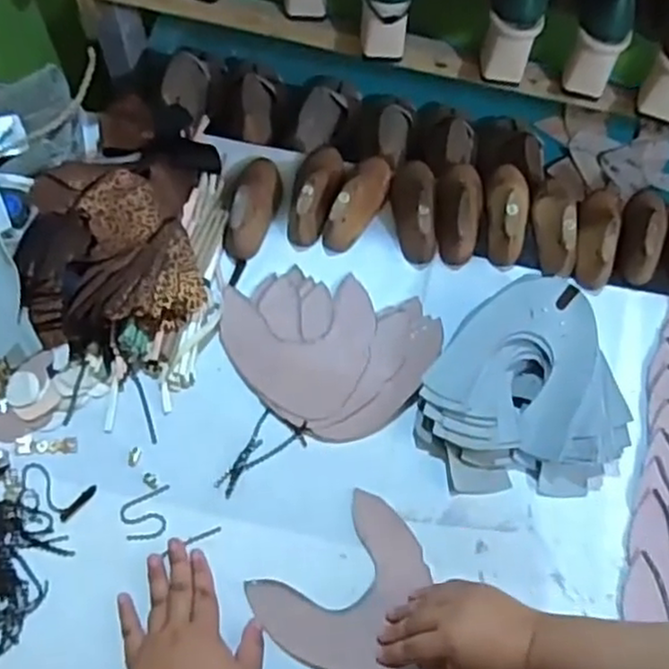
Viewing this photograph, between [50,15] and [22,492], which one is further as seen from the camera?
[50,15]

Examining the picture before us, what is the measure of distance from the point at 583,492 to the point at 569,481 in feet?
0.060

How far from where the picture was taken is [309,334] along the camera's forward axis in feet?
2.481

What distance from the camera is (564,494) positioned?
681 mm

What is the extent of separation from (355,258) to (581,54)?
317 mm

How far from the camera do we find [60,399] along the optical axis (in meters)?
0.706

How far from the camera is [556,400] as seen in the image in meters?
0.690

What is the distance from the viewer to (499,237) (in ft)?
2.619

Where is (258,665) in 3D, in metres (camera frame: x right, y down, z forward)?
(-0.068, 0.294, 0.578)

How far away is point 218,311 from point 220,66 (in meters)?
0.543

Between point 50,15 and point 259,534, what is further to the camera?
point 50,15

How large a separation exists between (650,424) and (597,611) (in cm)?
21.2

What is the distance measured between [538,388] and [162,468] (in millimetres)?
392

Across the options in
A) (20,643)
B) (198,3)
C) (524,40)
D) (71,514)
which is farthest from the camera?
(198,3)

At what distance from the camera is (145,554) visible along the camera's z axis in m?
0.631

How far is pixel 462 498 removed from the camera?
0.674 metres

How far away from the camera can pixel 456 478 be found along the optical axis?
67.8 centimetres

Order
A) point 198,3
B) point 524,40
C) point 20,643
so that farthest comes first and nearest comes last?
point 198,3 → point 524,40 → point 20,643

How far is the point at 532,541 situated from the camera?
656mm

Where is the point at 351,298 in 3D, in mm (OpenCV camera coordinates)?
(19, -35, 786)

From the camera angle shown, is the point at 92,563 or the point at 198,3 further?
the point at 198,3

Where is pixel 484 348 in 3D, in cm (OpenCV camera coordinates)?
(15.1, 1.8, 69.8)

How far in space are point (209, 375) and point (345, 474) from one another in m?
0.179
